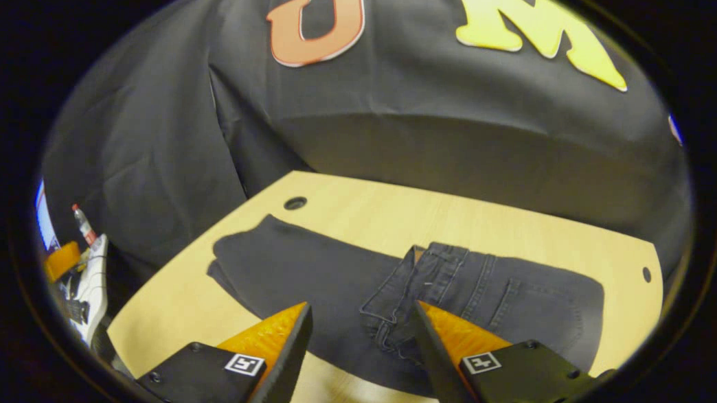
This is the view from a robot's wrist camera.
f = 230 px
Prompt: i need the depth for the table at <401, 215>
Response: It's 41 centimeters away.

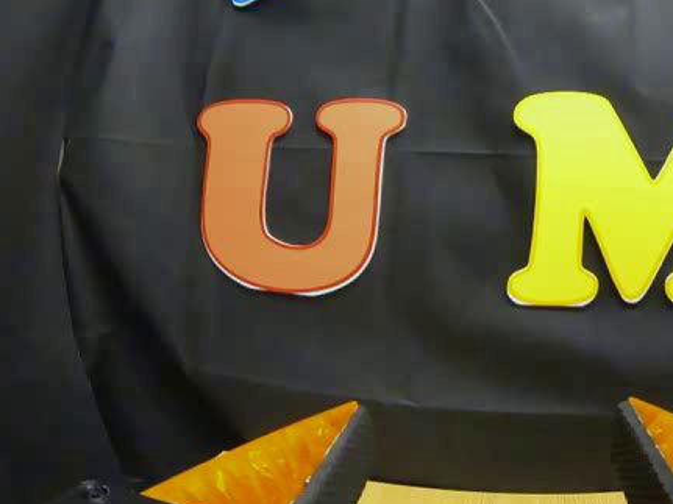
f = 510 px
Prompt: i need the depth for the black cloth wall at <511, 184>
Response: It's 58 centimeters away.

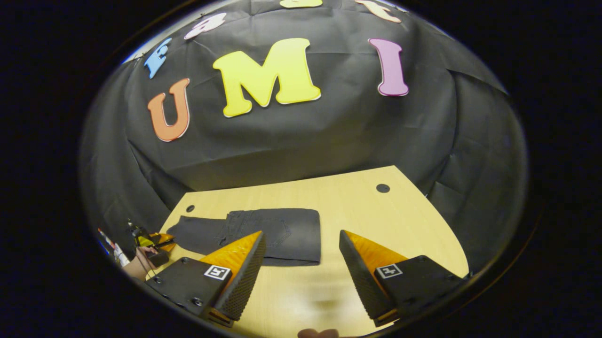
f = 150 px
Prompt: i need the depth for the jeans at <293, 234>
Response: It's 37 centimeters away.

